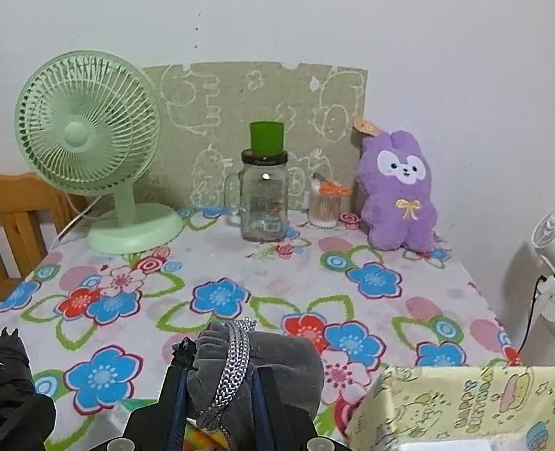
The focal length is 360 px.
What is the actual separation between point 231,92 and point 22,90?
1.162 feet

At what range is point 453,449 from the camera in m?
0.241

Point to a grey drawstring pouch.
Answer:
[280,367]

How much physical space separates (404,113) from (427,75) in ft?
0.303

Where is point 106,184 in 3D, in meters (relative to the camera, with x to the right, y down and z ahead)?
(-0.243, -0.066, 0.475)

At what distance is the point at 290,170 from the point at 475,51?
46.6 cm

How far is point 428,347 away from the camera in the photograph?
0.377 meters

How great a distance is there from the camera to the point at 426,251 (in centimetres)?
57.9

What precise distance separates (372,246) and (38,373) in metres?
0.519

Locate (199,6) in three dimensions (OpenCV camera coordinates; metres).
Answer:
(-0.117, -0.398, 0.544)

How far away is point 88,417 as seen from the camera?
0.861 ft

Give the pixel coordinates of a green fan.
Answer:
(94,140)

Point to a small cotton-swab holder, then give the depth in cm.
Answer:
(323,204), 62.3 cm

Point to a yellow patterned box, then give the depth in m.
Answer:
[483, 402], 0.226 m

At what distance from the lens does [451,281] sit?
1.665ft

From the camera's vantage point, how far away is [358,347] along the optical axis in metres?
0.374

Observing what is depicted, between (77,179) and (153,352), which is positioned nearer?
(153,352)

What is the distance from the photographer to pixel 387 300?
17.92 inches

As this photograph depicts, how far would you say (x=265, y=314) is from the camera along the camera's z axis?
41.9 centimetres

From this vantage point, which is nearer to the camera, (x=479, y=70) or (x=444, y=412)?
(x=444, y=412)

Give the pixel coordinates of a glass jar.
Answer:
[265, 199]

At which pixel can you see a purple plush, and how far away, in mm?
[396,199], 568 mm

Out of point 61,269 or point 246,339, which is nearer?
point 246,339
